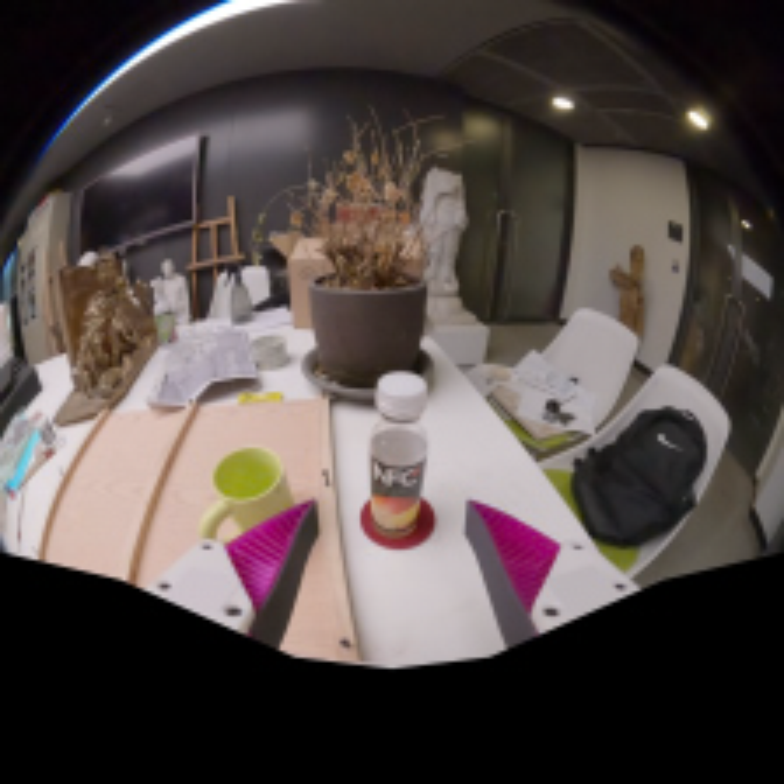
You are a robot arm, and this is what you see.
Query: One person says the small bottle at 397,442 is left of the light green mug in the camera view; another says right. Which word did the mistaken person use: left or right?
Result: left
Query: After img = np.flipud(img), which side of the light green mug is the small bottle at 397,442 on, right or left?
Result: right
